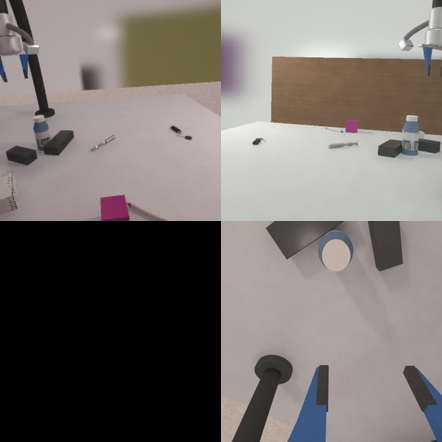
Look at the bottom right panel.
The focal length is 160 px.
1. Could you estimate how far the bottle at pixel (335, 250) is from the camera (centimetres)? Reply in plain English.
I'd estimate 16.3 centimetres.
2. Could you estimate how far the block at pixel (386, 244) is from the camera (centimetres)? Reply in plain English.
I'd estimate 22.6 centimetres.
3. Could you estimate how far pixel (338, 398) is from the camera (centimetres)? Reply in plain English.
I'd estimate 48.3 centimetres.
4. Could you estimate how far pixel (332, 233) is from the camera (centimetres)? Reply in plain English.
I'd estimate 17.9 centimetres.
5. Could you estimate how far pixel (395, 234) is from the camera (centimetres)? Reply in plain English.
I'd estimate 21.9 centimetres.
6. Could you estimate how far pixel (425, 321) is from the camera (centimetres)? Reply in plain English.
I'd estimate 33.0 centimetres.
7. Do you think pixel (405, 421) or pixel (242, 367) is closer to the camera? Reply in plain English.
The nearer one is pixel (242, 367).
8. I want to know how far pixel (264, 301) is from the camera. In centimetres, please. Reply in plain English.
That's 30.9 centimetres.
